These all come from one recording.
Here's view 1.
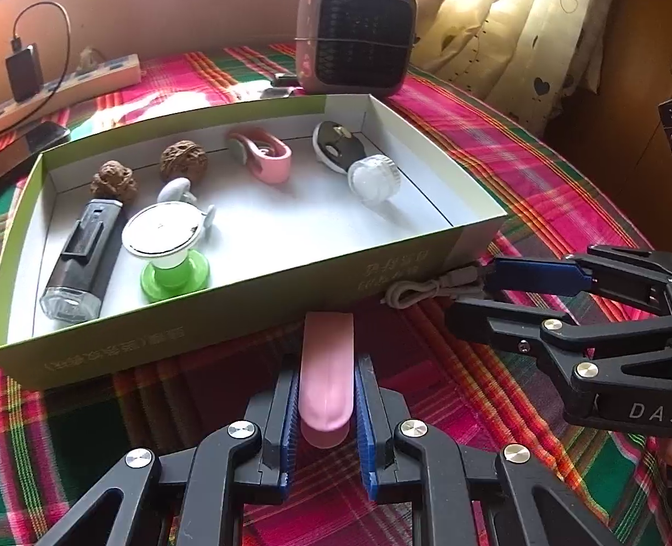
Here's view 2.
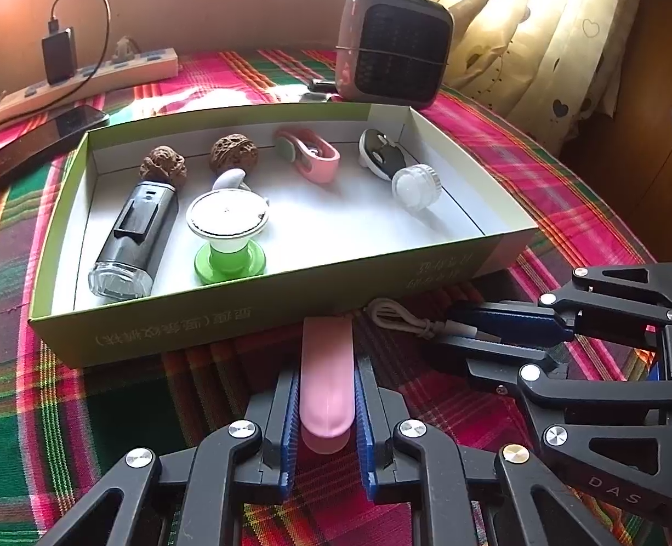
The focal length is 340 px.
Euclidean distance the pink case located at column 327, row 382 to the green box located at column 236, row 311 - 40 millimeters
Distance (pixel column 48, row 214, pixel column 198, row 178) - 105 millimeters
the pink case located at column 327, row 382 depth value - 103 millimeters
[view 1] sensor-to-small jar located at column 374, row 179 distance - 184 millimeters
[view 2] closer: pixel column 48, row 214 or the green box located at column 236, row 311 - The green box located at column 236, row 311
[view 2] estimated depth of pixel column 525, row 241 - 171 millimeters
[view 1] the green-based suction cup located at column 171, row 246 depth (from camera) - 113 millimeters
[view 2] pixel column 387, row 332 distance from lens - 148 millimeters
